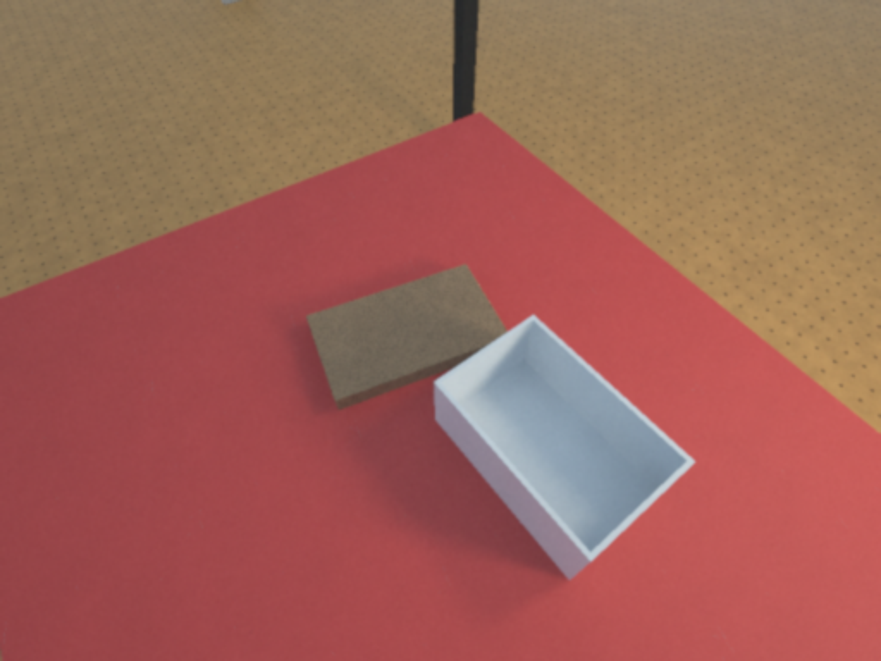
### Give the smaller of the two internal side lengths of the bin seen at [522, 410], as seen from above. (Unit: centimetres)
14

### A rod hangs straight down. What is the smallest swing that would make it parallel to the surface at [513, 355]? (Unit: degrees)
1

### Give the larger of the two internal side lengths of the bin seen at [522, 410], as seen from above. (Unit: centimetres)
22

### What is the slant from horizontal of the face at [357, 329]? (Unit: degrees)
0

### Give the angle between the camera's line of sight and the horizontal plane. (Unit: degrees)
55

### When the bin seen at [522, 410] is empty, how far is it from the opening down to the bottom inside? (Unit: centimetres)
9

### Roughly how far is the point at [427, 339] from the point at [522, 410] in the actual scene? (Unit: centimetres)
15

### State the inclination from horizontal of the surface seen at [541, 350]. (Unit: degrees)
90

